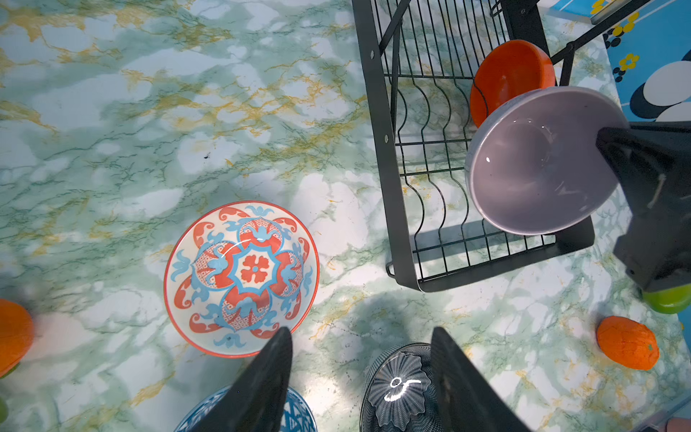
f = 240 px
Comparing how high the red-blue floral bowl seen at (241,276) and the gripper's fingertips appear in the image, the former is higher.
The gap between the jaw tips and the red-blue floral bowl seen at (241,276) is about 199 mm.
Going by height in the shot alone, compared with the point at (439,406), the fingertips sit higher.
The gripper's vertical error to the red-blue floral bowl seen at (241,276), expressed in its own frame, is 89 mm down.
